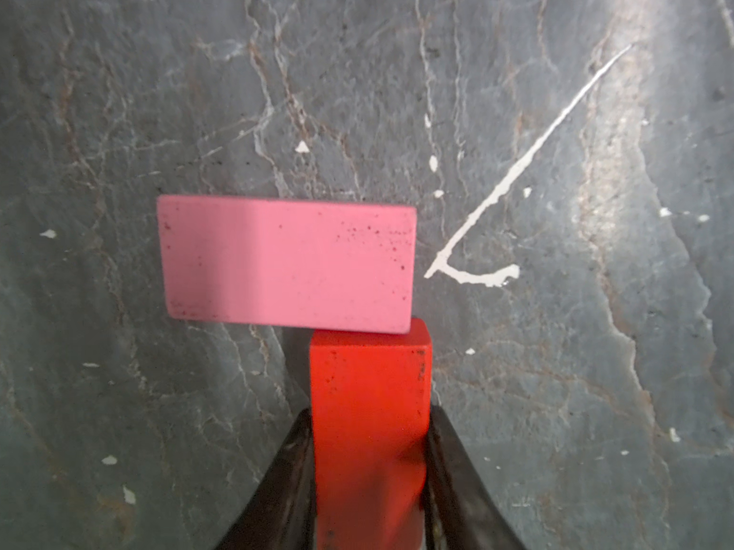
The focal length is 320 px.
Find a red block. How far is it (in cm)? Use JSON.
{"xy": [368, 375], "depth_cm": 7.5}
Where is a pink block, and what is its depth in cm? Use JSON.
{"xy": [287, 264], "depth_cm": 7.5}
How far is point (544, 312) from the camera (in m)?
0.087
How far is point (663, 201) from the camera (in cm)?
8.0
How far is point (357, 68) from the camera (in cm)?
7.8
